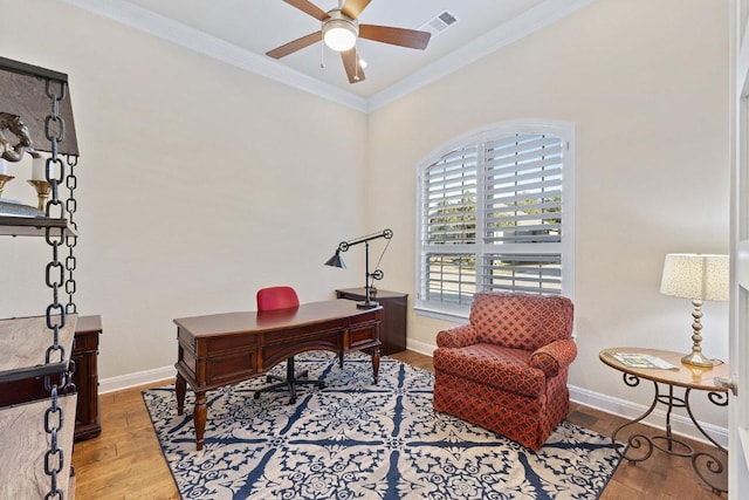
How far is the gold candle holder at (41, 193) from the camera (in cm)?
139.5
